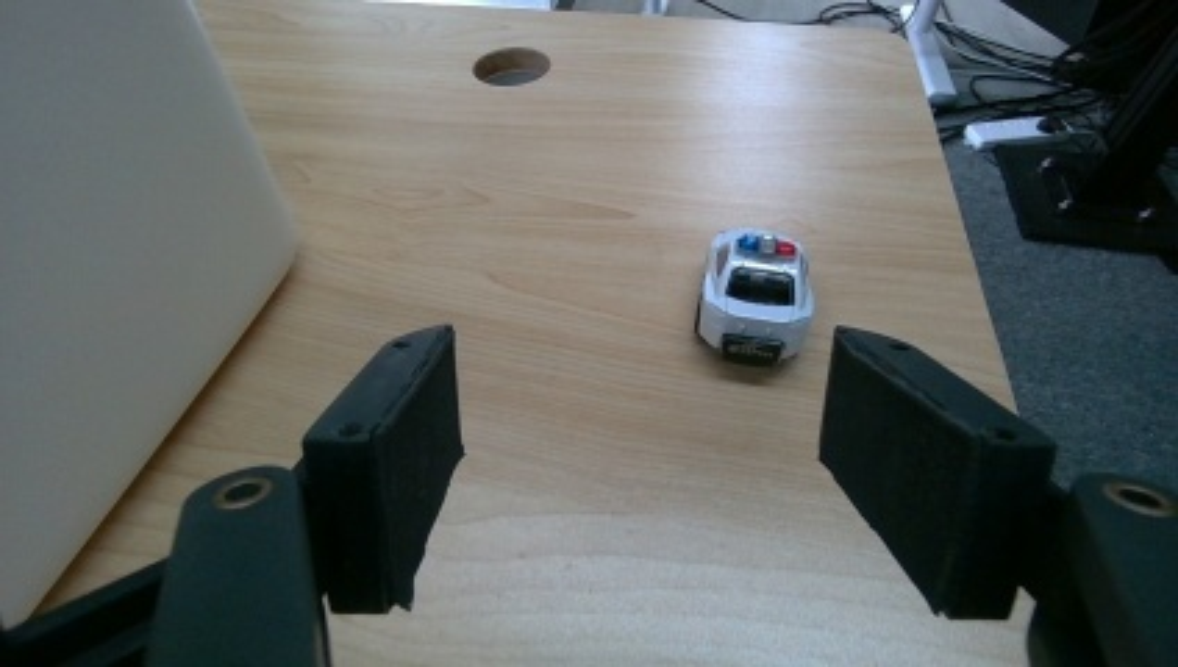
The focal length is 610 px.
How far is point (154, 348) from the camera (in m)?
0.197
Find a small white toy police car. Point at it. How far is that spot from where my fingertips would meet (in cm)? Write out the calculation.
Where the fingertips would meet: at (635, 367), depth ≈ 11.2 cm
Small white toy police car: at (754, 312), depth ≈ 21.1 cm
Forward = object depth − fingertip depth = 21.1 − 11.2 = 9.9 cm
Right of the fingertips ≈ 4.9 cm
Down from the fingertips ≈ -1.3 cm
Straight-line distance = √(forward² + right² + down²) = √(9.9² + 4.9² + (-1.3)²) = 11.1 cm
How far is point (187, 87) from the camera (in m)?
0.194
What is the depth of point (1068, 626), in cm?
6.2
